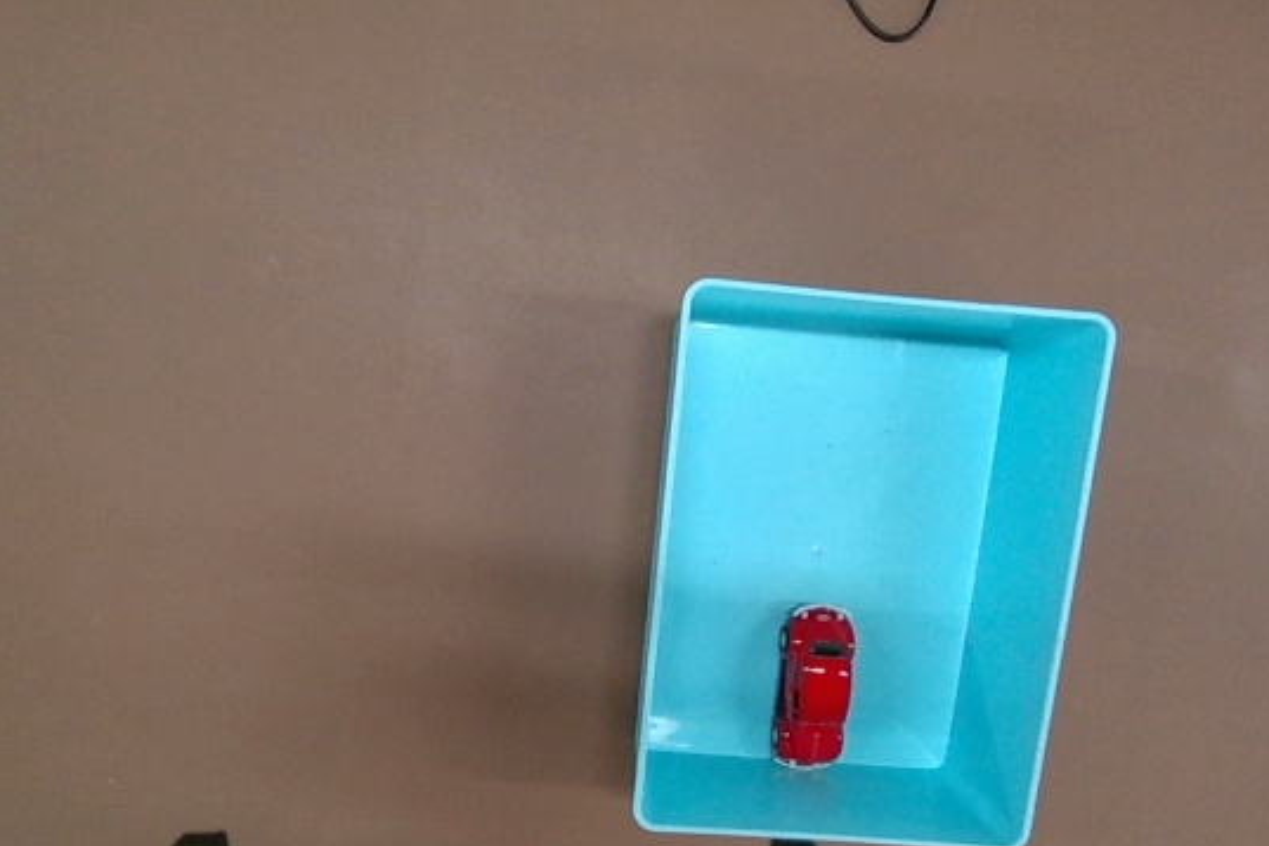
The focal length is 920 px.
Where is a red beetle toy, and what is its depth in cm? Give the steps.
Pixel: (816, 639)
Edge pixels: (808, 765), (821, 605)
Apparent span = √((821 - 808)² + (765 - 605)²) = 161 px
Real span ≈ 10.9 cm
Distance from the camera = focal length · real span / apparent span = 920 · 10.9 / 161 = 62.3 cm
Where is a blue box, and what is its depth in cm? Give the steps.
Pixel: (880, 457)
Edge pixels: (657, 549), (1069, 591)
Apparent span = √((1069 - 657)² + (591 - 549)²) = 414 px
Real span ≈ 24.8 cm
Distance from the camera = focal length · real span / apparent span = 920 · 24.8 / 414 = 55.1 cm
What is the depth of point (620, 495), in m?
0.611
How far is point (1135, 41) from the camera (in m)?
0.569
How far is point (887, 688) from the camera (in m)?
0.633
